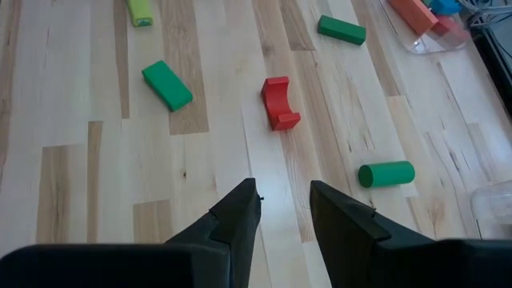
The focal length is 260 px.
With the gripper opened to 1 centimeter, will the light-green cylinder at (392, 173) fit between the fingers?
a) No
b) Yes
a
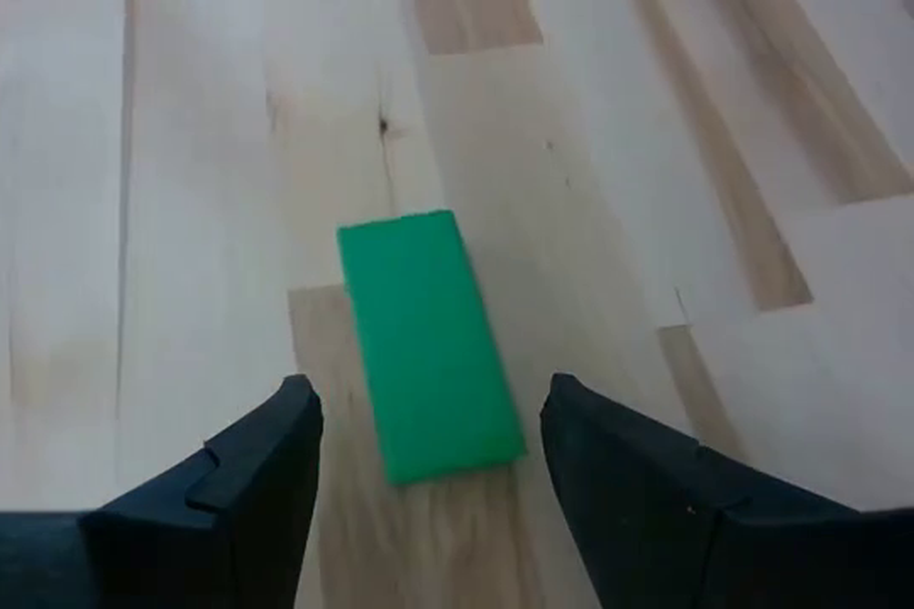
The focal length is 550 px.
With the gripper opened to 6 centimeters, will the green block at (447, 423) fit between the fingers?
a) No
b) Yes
b
